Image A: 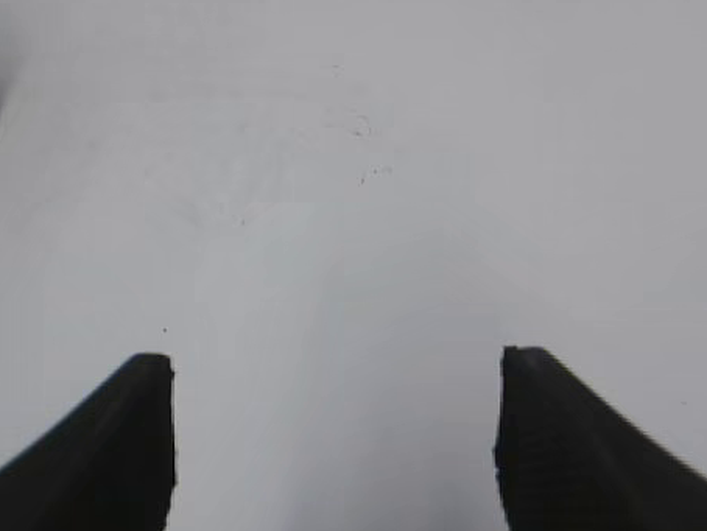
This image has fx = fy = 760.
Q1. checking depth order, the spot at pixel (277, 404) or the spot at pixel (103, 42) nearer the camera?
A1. The spot at pixel (277, 404).

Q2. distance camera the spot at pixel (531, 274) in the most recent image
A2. ~415 millimeters.

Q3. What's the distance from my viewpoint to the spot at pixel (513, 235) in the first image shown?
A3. ~430 millimeters.

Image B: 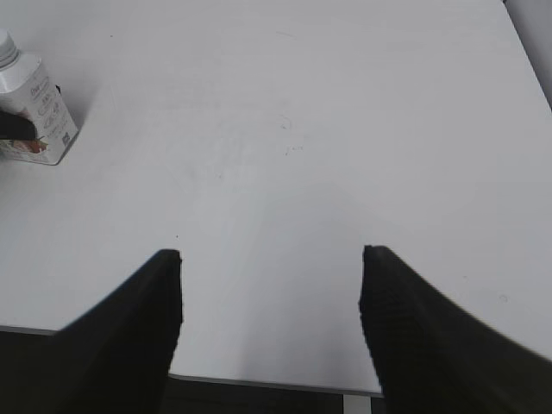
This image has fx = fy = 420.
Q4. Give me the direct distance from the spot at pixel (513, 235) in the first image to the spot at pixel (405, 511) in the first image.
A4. ~169 millimeters.

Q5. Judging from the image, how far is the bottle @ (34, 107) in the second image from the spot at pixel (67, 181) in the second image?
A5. ~81 millimeters.

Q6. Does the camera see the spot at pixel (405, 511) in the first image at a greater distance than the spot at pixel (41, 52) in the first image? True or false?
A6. False.

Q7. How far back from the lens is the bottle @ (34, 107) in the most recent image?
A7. ~374 millimeters.

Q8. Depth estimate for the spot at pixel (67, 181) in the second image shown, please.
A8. ~423 millimeters.

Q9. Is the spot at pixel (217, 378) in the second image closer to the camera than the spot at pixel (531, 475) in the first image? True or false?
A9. False.

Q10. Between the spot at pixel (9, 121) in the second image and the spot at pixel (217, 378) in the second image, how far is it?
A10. ~281 millimeters.

